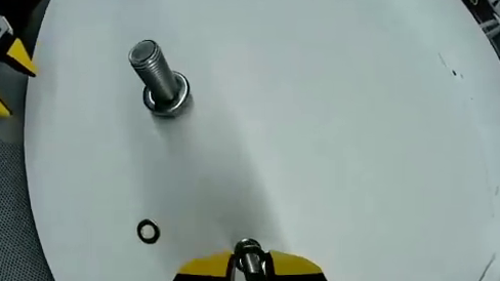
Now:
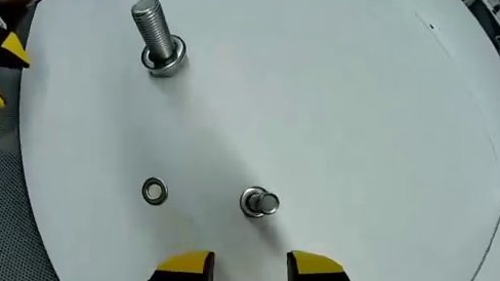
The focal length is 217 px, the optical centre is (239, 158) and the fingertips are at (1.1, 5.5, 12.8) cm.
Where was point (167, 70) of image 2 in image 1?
[169, 112]
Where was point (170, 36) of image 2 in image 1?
[172, 78]
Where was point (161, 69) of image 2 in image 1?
[162, 111]
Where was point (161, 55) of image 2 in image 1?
[162, 97]
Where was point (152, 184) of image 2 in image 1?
[145, 224]
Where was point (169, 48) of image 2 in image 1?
[171, 91]
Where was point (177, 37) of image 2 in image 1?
[181, 75]
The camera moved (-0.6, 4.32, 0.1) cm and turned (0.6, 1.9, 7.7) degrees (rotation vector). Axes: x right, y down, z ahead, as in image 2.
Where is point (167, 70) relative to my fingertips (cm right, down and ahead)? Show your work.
In image 1: (169, 112)
Lens distortion: too large to triangulate
Depth ≈ 15.1 cm
Right of the camera ≈ -5.6 cm
Down from the camera ≈ -6.9 cm
Offset = (right, down, depth) - fingertips = (-5.6, -6.9, 15.1) - (1.1, 5.5, 12.8) = (-6.7, -12.4, 2.3) cm
Would closing now pinch that exact spot? no
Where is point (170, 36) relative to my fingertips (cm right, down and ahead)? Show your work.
In image 1: (172, 78)
Lens distortion: too large to triangulate
Depth ≈ 13.5 cm
Right of the camera ≈ -5.1 cm
Down from the camera ≈ -9.0 cm
Offset = (right, down, depth) - fingertips = (-5.1, -9.0, 13.5) - (1.1, 5.5, 12.8) = (-6.2, -14.5, 0.7) cm
Would closing now pinch that exact spot? no
